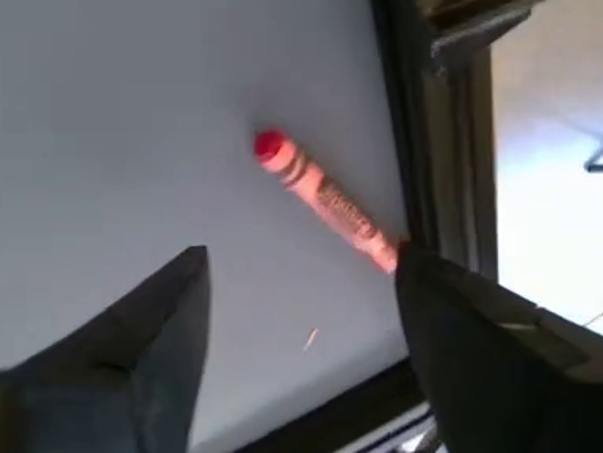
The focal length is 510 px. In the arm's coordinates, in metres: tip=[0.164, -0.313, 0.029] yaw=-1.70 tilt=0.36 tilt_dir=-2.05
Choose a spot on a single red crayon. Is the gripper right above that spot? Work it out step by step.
Single red crayon: pixel (323, 198)
Going straight down, the gripper lands at: (246, 197)
Gap right in the image ≈ 0.021 m
Gap up in the image ≈ -0.002 m
Image right, in the arm's axes = (cos(yaw), sin(yaw)) = (cos(-1.70), sin(-1.70)) = (-0.129, -0.992)
Image up, in the arm's axes = (-sin(yaw), cos(yaw)) = (0.992, -0.129)
Move = gap right × image right + gap up × image up = 0.021 × (-0.129, -0.992) + (-0.002) × (0.992, -0.129) = (-0.005, -0.021) m
New position = tip + move = (0.164, -0.313) + (-0.005, -0.021) = (0.159, -0.334) m
Distance to move = √((-0.005)² + (-0.021)²) = 0.022 m
Lined up (within 0.02 m)? 0.022 ≥ 0.02, so no
